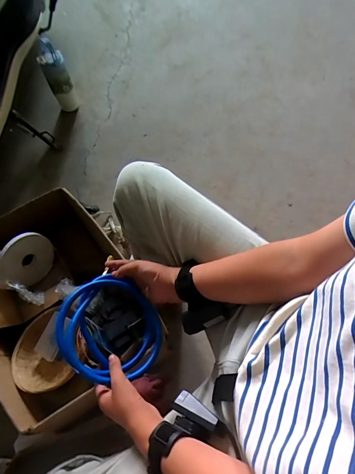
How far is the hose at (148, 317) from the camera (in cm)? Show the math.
Edge pixels: (109, 273), (109, 385)
True size ≈ 18.9 cm
Apparent size = 385 − 273 = 112 px
Focal length ≈ 310 px
Distance from the camera = focal length × true size ÷ apparent size = 310 × 18.9 ÷ 112 = 52.3 cm
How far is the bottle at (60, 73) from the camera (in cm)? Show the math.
Edge pixels: (39, 35), (74, 110)
True size ≈ 33.2 cm
Apparent size = √((74 − 39)² + (110 − 35)²) = 83 px
Distance from the camera = focal length × true size ÷ apparent size = 310 × 33.2 ÷ 83 = 124.0 cm
